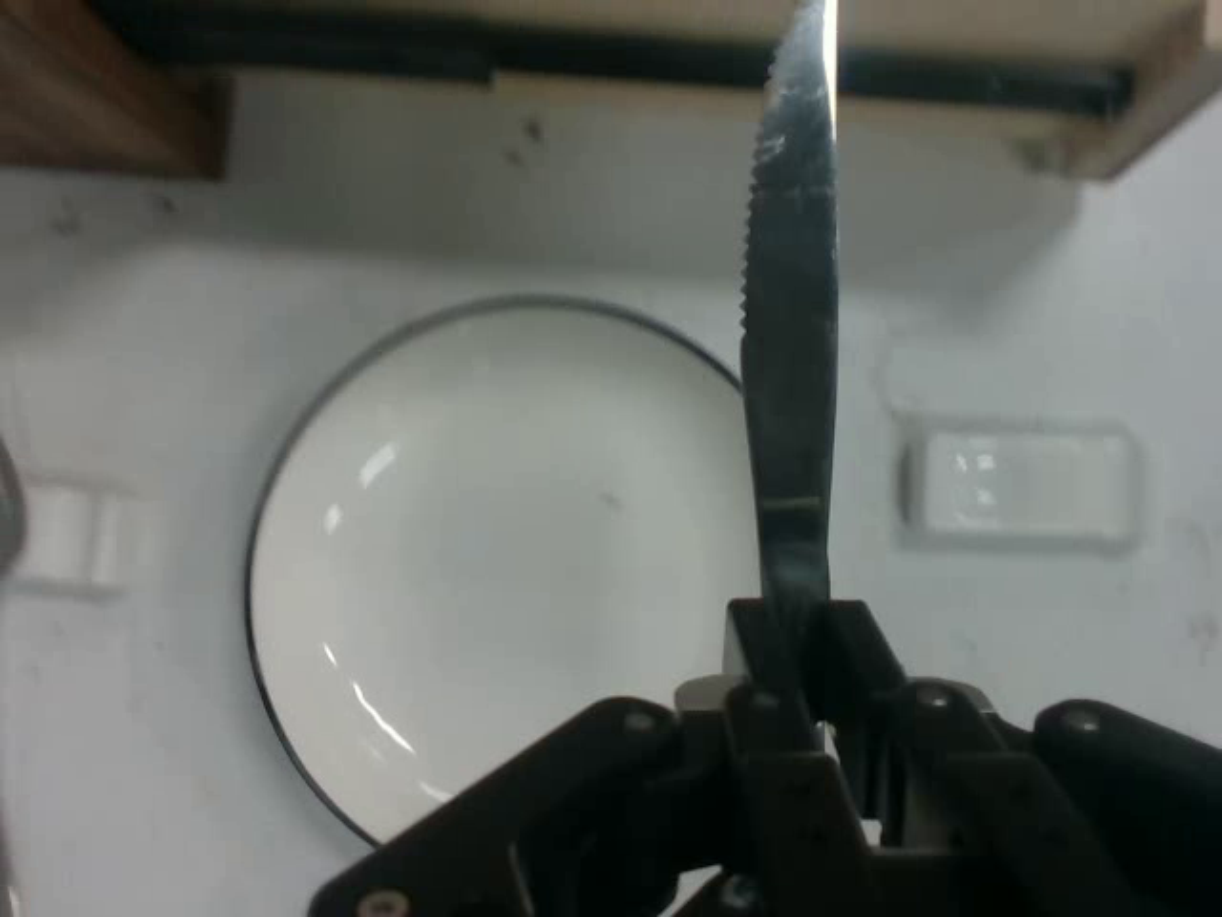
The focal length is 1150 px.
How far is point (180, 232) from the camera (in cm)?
38.9
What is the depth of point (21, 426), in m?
0.386
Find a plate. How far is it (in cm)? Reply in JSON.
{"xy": [506, 526], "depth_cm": 37.1}
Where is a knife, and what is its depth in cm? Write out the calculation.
Pixel: (791, 220)
Opposite edges: (744, 307), (838, 310)
Apparent size = sqrt((838 - 744)^2 + (310 - 307)^2) = 94 px
True size: about 1.4 cm
Distance from the camera = focal length * true size / apparent size = 1150 * 1.4 / 94 = 17.1 cm
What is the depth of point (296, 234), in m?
0.387
